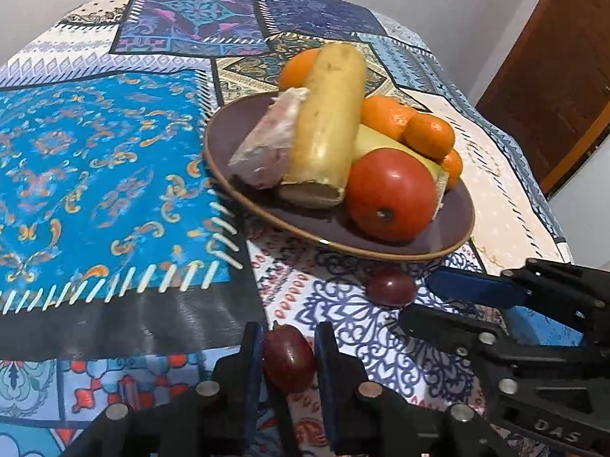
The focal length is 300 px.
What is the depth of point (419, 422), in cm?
6.7
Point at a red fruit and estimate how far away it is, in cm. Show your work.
Location: (289, 358)
Endpoints: (267, 333), (309, 385)
Size in pixels = sqrt((309 - 267)^2 + (385 - 333)^2) = 67 px
Actual size: about 2.7 cm
Depth = focal length * actual size / size in pixels = 300 * 2.7 / 67 = 12.1 cm
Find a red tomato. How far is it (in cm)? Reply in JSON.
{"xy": [389, 196], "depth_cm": 13.4}
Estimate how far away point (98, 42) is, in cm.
23.5
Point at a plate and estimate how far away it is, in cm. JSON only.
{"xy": [329, 227], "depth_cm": 15.9}
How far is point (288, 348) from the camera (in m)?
0.11
